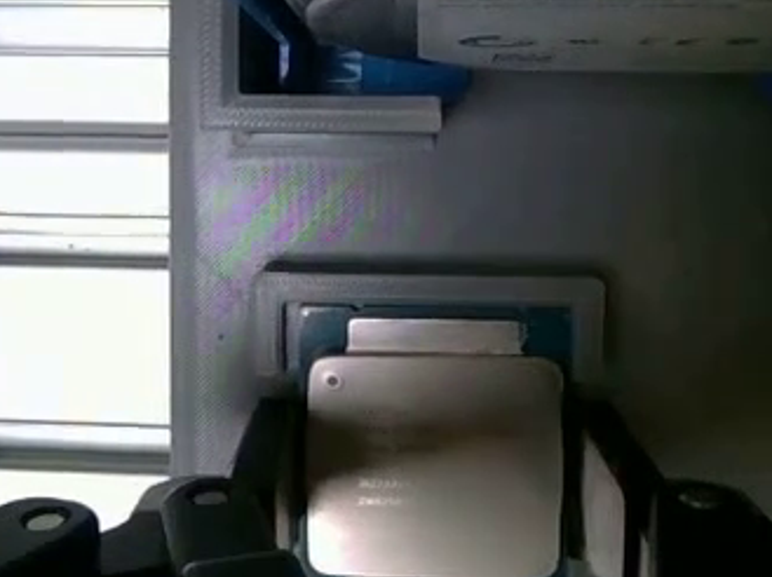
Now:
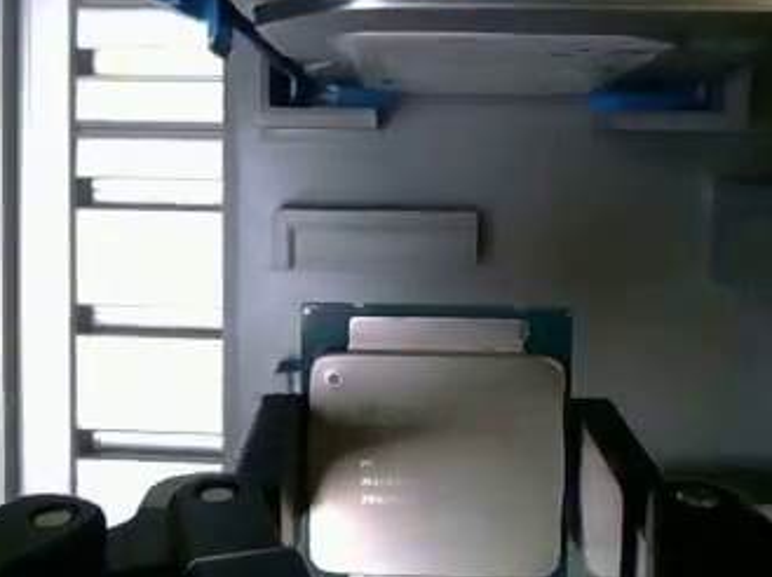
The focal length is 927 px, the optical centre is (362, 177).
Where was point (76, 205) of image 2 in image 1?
out of view
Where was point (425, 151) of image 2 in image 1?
[503, 170]
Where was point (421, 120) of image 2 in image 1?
[500, 119]
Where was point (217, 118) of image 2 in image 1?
[158, 117]
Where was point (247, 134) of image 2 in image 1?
[209, 143]
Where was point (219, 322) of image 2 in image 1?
[165, 444]
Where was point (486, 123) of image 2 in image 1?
[604, 123]
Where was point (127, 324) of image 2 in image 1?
[20, 446]
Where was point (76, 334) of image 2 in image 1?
out of view
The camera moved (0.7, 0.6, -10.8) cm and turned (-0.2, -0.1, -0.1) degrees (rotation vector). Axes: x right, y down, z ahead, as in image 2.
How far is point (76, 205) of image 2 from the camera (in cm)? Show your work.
Match in image 1: out of view, so can't triangulate
Depth ≈ 28.7 cm
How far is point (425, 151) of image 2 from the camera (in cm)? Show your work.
Match in image 1: (503, 170)
Lens distortion: small
Without the rotation = (503, 170) rotated by (0.2, 0.1, 0.1) degrees = (505, 167)
Disparity in x = 505 − 425 = 80 px
Pixels from centre = 505 − 362 = 143 px
Depth = (focal length × move right − pixels from centre × move ahead) / disparity = (927 × 0.7 − 143 × (-10.8)) / 80 = (648.9 − (-1544.4)) / 80 = 2193.3 / 80 = 27.4 cm
